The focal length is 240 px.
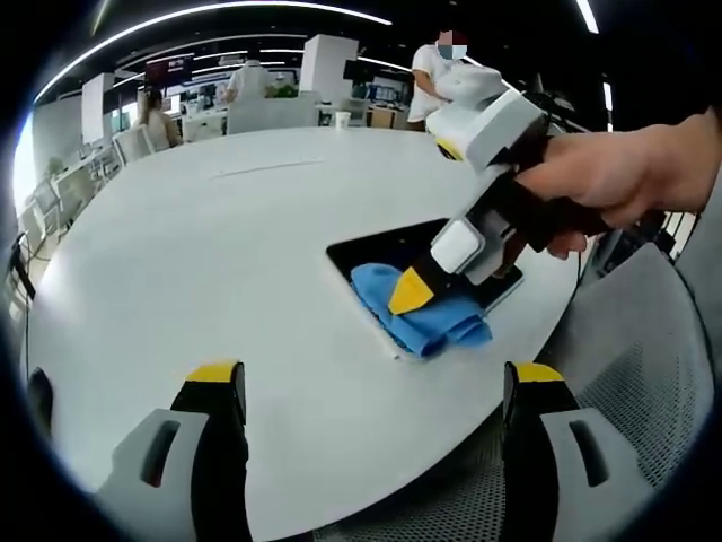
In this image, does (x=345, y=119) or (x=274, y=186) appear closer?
(x=274, y=186)

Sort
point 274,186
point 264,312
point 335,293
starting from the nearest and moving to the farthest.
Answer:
point 264,312, point 335,293, point 274,186

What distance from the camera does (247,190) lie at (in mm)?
418

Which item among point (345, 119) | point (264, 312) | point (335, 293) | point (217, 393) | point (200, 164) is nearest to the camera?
point (217, 393)

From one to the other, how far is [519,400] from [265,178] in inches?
21.96

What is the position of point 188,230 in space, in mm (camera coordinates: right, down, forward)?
(-289, -64, 295)

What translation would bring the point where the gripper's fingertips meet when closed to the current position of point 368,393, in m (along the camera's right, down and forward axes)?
(0.001, 0.043, 0.042)

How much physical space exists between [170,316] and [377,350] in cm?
21.6

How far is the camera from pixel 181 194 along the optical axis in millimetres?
394

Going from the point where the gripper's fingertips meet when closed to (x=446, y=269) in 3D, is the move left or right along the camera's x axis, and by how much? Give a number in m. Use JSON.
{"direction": "right", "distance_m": 0.047}

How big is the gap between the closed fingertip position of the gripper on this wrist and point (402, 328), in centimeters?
6.4

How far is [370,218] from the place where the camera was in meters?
0.366

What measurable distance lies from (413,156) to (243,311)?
0.753 meters

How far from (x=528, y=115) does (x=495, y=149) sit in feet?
0.105

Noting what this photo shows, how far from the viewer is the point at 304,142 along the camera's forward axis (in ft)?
2.498

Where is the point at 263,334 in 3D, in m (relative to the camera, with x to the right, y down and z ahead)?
(-0.095, 0.056, 0.192)

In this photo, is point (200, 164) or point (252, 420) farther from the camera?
point (200, 164)

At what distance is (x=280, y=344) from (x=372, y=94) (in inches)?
195.84

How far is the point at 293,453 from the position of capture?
12.2 cm

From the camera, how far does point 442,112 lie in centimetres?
12.8

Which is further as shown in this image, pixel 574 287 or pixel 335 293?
pixel 574 287

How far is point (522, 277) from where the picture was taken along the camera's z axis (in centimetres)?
29.8

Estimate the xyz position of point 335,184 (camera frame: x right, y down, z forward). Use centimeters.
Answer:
(-7.2, -17.8, 46.5)

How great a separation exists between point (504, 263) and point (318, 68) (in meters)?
5.073

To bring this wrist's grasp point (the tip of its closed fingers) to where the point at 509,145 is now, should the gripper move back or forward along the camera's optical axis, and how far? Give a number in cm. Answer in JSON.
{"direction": "back", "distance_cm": 2.4}

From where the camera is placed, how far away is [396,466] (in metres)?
0.123

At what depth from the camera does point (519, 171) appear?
111 millimetres
